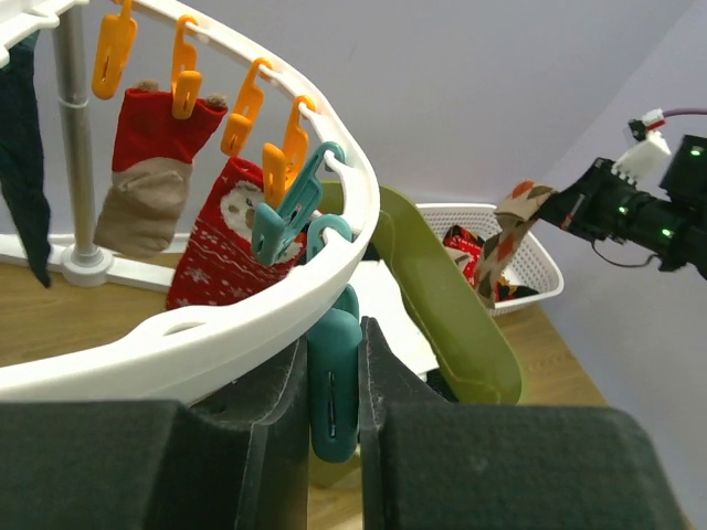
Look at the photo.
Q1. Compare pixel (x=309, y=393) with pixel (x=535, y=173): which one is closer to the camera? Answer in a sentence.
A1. Between pixel (x=309, y=393) and pixel (x=535, y=173), the one that comes first in depth is pixel (x=309, y=393).

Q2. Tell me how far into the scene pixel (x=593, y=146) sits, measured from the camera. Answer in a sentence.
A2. Pixel (x=593, y=146) has a depth from the camera of 83.2 centimetres.

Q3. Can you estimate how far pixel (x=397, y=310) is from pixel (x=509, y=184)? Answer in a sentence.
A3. Measured in 3D, the distance from pixel (x=509, y=184) to pixel (x=397, y=310) is 44.8 centimetres.

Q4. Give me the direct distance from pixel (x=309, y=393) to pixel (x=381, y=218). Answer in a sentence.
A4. As the crow flies, pixel (x=309, y=393) to pixel (x=381, y=218) is 61.2 centimetres.

